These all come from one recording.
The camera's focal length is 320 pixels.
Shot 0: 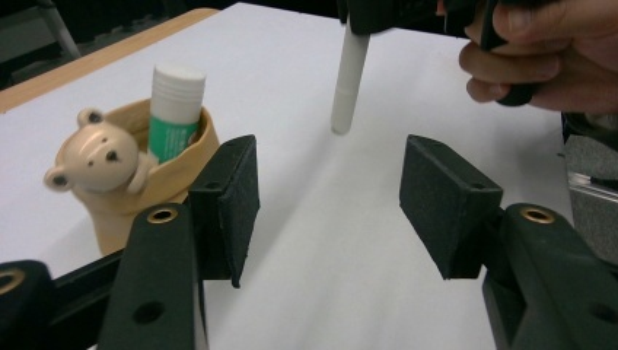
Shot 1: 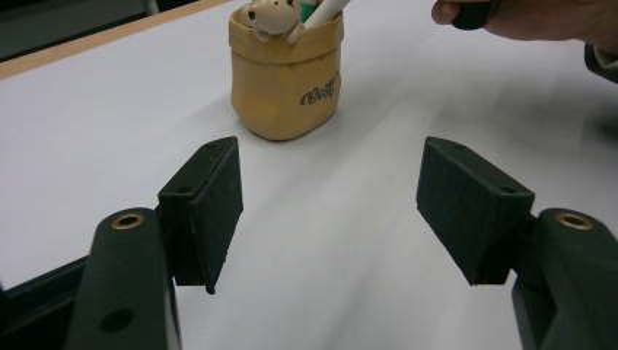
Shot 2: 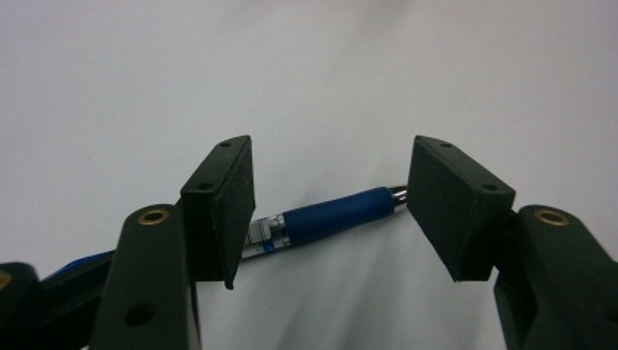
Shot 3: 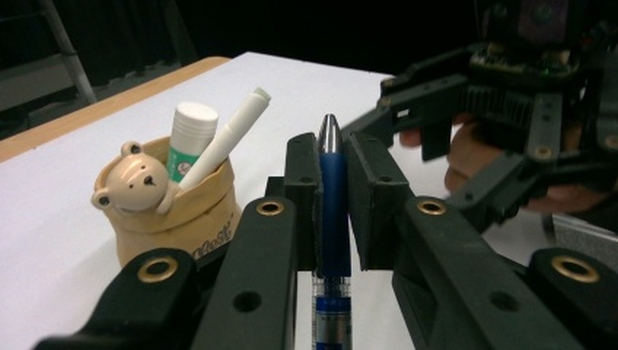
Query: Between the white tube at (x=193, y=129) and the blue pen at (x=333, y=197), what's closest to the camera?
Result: blue pen
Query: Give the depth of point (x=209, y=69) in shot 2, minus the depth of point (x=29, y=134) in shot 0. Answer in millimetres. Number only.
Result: -124
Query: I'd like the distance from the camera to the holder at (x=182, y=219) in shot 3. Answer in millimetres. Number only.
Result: 178
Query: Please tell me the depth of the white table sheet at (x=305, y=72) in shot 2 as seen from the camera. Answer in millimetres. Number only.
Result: 164
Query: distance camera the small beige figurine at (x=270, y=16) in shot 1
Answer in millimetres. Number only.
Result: 169
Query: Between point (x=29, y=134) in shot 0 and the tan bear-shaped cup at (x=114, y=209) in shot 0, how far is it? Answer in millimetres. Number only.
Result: 231
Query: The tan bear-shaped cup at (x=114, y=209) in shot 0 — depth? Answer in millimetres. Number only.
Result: 149
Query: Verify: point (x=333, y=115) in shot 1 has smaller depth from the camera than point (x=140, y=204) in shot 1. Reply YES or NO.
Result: NO
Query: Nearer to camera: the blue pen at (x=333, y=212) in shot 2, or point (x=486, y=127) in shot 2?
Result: blue pen at (x=333, y=212) in shot 2
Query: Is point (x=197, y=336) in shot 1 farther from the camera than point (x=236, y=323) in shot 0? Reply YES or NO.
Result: NO
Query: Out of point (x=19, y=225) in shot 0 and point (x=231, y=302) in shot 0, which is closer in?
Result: point (x=231, y=302) in shot 0
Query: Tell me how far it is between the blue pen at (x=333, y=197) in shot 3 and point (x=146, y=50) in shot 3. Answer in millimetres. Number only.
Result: 2661
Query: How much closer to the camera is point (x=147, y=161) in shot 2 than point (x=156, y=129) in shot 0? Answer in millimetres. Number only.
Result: 28
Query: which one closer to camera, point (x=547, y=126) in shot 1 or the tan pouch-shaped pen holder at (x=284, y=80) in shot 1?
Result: tan pouch-shaped pen holder at (x=284, y=80) in shot 1
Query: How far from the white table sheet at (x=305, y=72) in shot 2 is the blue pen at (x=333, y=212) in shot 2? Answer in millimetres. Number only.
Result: 85
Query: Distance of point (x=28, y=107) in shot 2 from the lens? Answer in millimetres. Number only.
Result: 167
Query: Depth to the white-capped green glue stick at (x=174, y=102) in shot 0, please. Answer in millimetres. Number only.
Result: 163
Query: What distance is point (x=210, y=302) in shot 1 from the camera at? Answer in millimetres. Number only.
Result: 153
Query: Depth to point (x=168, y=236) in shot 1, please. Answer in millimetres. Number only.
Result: 73
